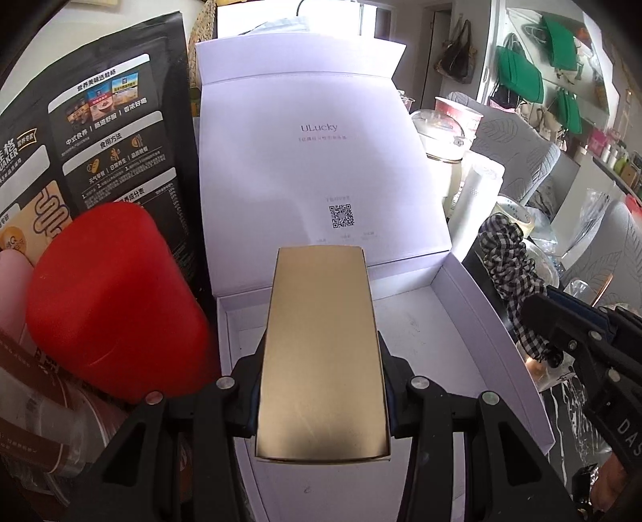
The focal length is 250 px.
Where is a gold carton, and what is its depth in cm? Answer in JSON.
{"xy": [321, 353], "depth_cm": 8.7}
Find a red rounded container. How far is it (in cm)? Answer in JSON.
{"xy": [116, 297], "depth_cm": 7.6}
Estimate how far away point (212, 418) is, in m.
0.060
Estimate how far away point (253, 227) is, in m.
0.184
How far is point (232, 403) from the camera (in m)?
0.072
